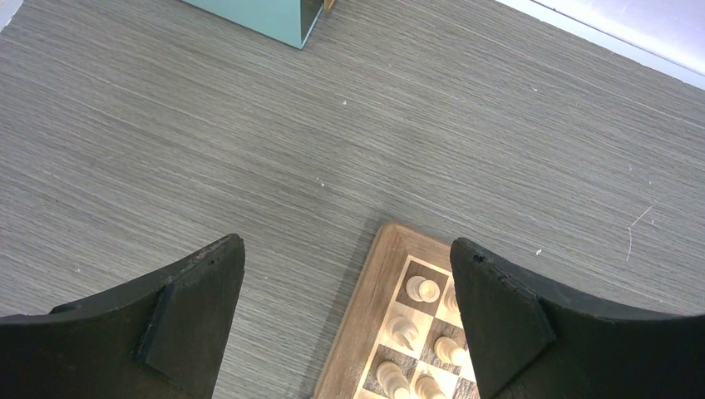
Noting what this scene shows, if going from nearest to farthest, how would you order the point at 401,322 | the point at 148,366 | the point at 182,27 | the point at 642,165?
the point at 148,366, the point at 401,322, the point at 182,27, the point at 642,165

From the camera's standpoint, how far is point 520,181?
0.994 ft

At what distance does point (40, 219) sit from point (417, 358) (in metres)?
0.29

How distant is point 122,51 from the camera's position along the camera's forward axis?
28.8 centimetres

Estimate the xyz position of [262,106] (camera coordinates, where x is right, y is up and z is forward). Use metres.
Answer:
(-0.073, 0.077, 0.291)

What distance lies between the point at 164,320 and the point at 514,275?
0.09 metres

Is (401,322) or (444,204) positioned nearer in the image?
(401,322)

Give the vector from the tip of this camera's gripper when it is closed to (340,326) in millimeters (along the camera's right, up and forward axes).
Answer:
(-6, -72, 109)

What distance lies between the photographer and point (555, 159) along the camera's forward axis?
1.015ft

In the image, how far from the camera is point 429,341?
0.813ft

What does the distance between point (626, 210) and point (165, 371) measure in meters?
0.36

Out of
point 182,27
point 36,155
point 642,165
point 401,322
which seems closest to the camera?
point 401,322

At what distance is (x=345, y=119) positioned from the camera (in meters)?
0.30

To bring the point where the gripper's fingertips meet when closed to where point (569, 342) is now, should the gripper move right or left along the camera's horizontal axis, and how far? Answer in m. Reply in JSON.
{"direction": "right", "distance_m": 0.044}

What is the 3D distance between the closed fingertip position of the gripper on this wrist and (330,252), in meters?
0.13

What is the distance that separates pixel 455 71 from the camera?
31.4cm

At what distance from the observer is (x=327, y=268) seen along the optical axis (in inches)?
10.80

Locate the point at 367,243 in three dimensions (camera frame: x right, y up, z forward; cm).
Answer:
(1.2, -3.3, 28.1)

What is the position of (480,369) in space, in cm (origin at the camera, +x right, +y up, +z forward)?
(4.1, -5.4, 11.4)

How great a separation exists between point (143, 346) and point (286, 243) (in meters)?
0.20

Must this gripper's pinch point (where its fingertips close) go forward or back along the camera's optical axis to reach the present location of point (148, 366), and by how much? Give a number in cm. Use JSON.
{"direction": "back", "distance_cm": 7.1}

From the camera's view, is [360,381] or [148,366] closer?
[148,366]

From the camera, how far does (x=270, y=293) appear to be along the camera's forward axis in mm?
267

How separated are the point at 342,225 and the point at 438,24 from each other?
201mm

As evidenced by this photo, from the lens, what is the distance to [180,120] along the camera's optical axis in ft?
0.93

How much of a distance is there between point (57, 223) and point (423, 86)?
304mm

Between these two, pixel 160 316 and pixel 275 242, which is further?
pixel 275 242
